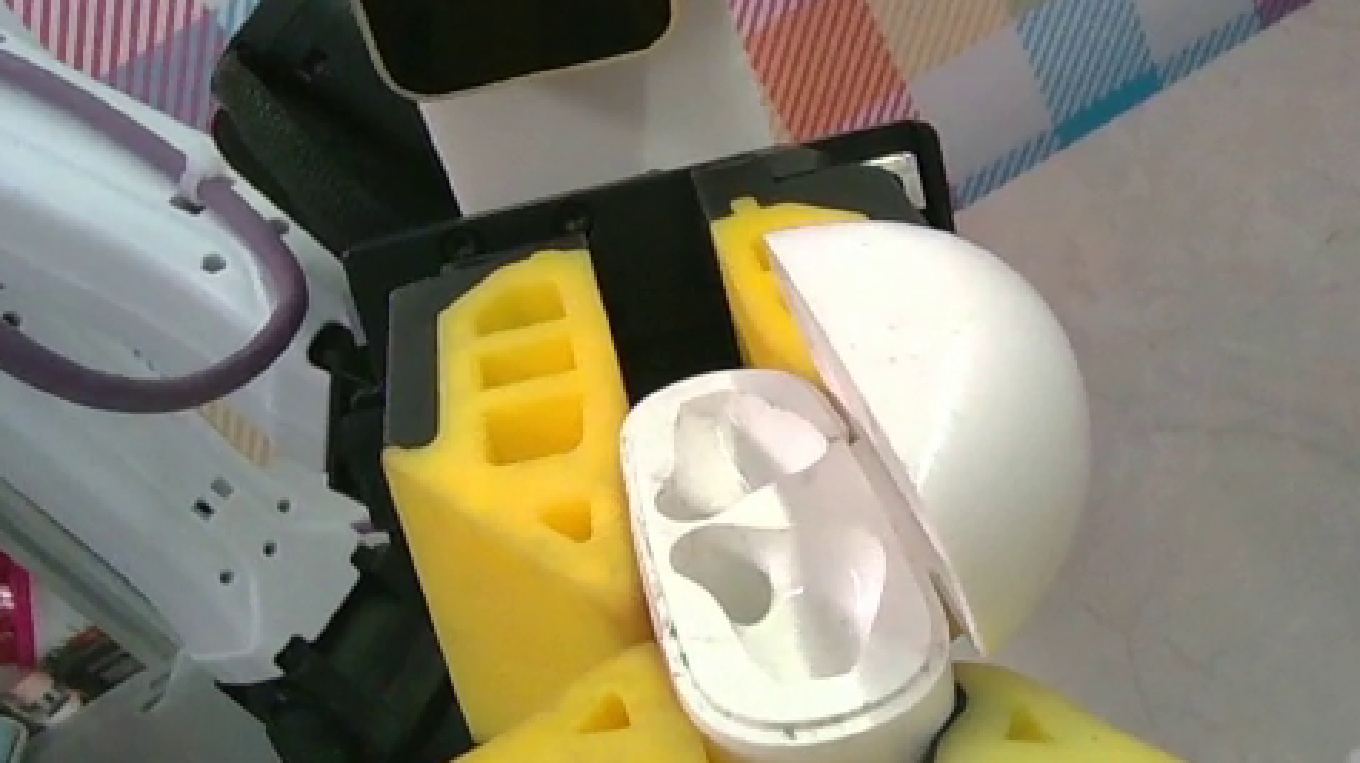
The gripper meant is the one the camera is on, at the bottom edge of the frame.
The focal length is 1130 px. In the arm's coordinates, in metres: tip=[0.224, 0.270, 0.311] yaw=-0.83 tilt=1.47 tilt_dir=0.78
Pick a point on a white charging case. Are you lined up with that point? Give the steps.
White charging case: at (867, 518)
Going straight down, the gripper lands at: (818, 738)
Gap right in the image ≈ 0.011 m
Gap up in the image ≈ 0.005 m
Image right, in the arm's axes = (cos(yaw), sin(yaw)) = (cos(-0.83), sin(-0.83)) = (0.675, -0.738)
Image up, in the arm's axes = (-sin(yaw), cos(yaw)) = (0.738, 0.675)
Move = gap right * image right + gap up * image up = 0.011 * (0.675, -0.738) + 0.005 * (0.738, 0.675) = (0.011, -0.005) m
New position = tip + move = (0.224, 0.270) + (0.011, -0.005) = (0.235, 0.265) m
Distance to move = sqrt(0.011^2 + (-0.005)^2) = 0.012 m
Lined up (within 0.02 m)? 0.012 < 0.02, so yes
